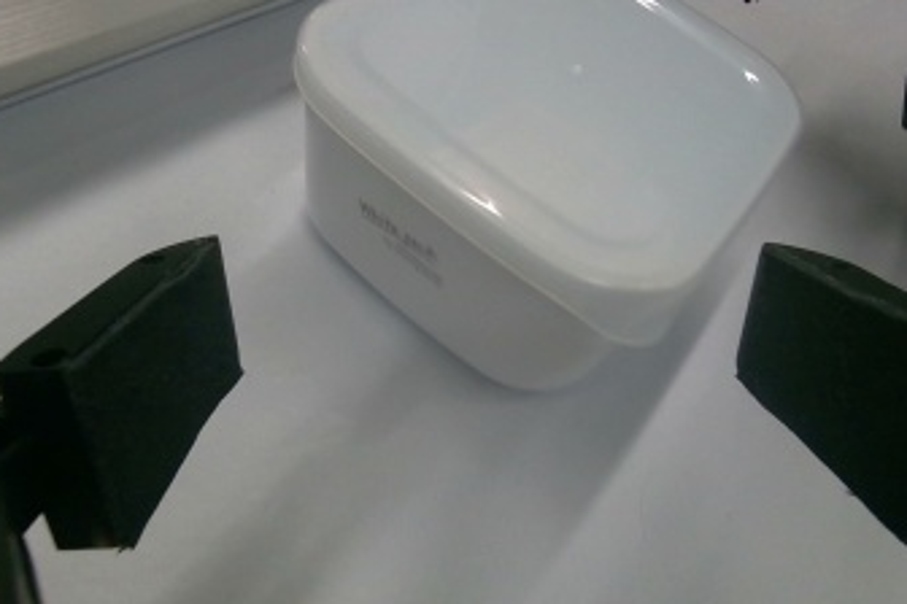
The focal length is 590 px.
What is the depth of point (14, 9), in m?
0.190
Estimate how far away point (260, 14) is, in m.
0.238
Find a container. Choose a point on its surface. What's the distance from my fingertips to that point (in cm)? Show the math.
Where the fingertips would meet: pixel (500, 291), depth ≈ 11.2 cm
Container: pixel (592, 149), depth ≈ 14.1 cm
Forward = object depth − fingertip depth = 14.1 − 11.2 = 2.9 cm
Right of the fingertips ≈ 2.5 cm
Down from the fingertips ≈ -3.4 cm
Total distance = √(forward² + right² + down²) = √(2.9² + 2.5² + (-3.4)²) = 5.1 cm
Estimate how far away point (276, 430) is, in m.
0.149
